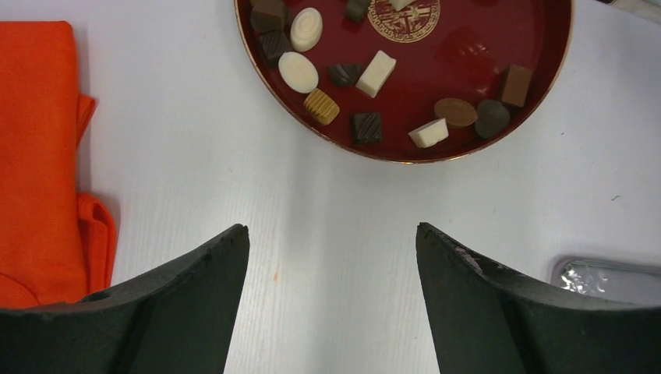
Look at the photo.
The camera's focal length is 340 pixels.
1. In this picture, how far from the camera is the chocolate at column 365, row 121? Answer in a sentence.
In camera coordinates, the chocolate at column 365, row 121 has a depth of 29.1 cm.
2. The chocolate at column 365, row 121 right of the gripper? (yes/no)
yes
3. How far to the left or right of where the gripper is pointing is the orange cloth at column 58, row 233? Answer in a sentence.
The lateral offset of the orange cloth at column 58, row 233 from the gripper fingertips is 21.8 cm left.
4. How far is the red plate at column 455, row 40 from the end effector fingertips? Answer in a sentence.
The distance separating the red plate at column 455, row 40 from the fingertips is 25.7 cm.
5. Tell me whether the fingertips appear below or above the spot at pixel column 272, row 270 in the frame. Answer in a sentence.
The fingertips appear above the spot at pixel column 272, row 270 in the frame.
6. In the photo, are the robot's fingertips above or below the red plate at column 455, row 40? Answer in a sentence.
In the photo, the robot's fingertips are below the red plate at column 455, row 40.
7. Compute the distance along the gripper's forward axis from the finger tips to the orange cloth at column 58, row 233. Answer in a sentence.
Measured along the approach axis, the fingertips are short of the orange cloth at column 58, row 233 by 6.2 cm.
